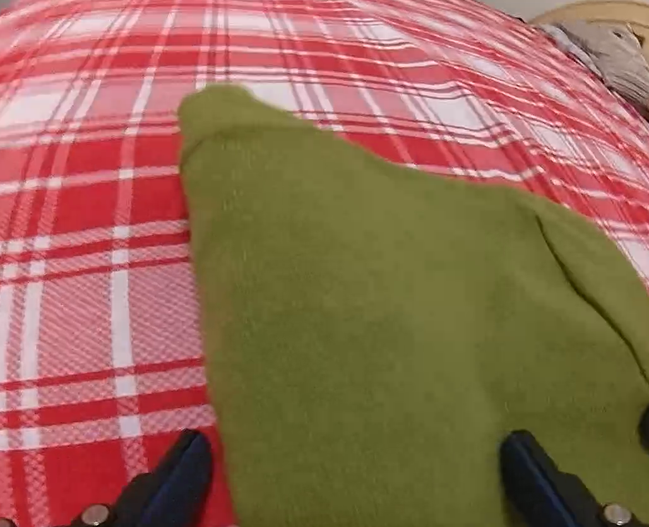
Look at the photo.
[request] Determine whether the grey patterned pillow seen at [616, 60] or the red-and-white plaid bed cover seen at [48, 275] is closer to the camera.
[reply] The red-and-white plaid bed cover.
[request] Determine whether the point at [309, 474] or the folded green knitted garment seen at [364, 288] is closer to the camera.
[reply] The point at [309, 474].
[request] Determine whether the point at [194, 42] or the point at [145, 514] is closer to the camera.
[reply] The point at [145, 514].
